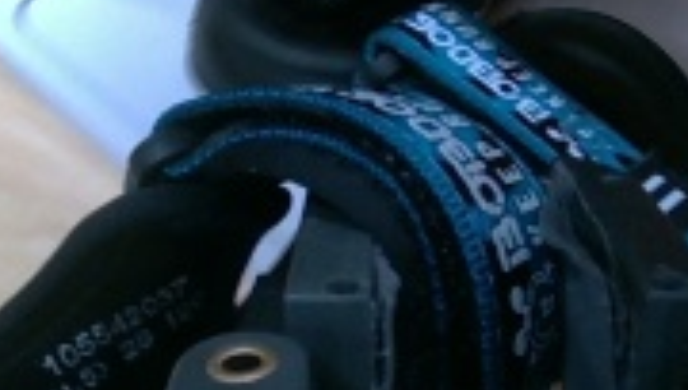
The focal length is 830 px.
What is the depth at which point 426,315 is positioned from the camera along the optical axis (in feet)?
0.295

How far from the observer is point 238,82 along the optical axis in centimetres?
21.0

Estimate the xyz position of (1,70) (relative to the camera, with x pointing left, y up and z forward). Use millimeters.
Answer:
(101, 37, 251)

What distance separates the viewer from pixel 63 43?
24.4 cm

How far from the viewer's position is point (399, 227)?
9.2cm

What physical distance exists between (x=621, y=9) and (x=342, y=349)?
21.6cm

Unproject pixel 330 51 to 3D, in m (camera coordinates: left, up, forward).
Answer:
(0.003, 0.035, 0.201)

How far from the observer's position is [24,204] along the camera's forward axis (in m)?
0.224

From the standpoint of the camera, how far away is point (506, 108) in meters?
0.120

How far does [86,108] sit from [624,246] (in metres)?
0.182

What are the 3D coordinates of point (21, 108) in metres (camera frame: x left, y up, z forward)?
(0.092, 0.025, 0.242)

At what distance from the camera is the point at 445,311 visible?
0.295 ft

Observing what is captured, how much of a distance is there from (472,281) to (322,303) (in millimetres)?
21

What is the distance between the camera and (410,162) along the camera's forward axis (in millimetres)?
93

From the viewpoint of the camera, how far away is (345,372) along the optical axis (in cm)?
7.5
